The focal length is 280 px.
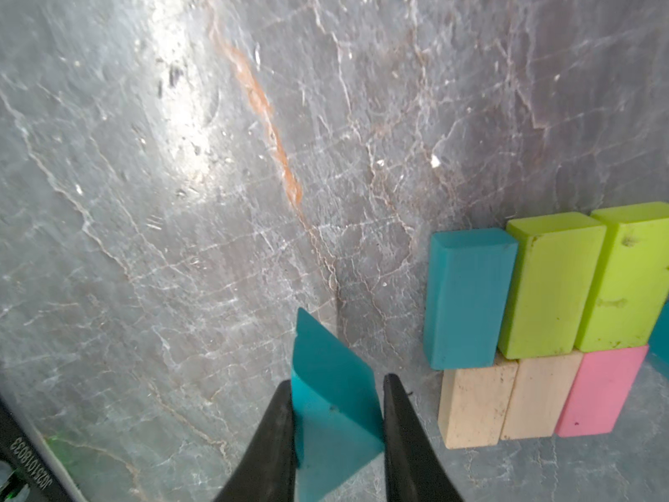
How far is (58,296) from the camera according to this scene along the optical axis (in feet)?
0.425

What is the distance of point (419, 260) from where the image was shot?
0.126m

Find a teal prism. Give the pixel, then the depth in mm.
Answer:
(330, 348), 99 mm

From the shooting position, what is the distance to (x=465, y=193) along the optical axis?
0.113 meters

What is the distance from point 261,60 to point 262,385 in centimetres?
14.4

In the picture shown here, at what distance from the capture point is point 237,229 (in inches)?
4.62

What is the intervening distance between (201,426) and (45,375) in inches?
3.32

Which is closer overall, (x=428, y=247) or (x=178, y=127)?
(x=178, y=127)

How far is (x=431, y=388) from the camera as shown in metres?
0.163

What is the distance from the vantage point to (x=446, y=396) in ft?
0.500

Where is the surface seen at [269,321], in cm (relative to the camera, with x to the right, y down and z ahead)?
(-3.2, 3.2, 13.9)

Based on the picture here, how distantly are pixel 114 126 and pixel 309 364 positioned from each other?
104 mm

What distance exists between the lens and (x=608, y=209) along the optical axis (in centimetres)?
11.5

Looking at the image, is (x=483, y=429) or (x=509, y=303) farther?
(x=483, y=429)

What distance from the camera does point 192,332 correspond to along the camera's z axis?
0.460ft

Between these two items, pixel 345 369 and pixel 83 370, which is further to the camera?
pixel 83 370

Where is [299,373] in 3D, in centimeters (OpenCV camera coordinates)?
(-1.0, 3.2, 8.1)

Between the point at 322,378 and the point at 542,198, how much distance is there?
109 millimetres
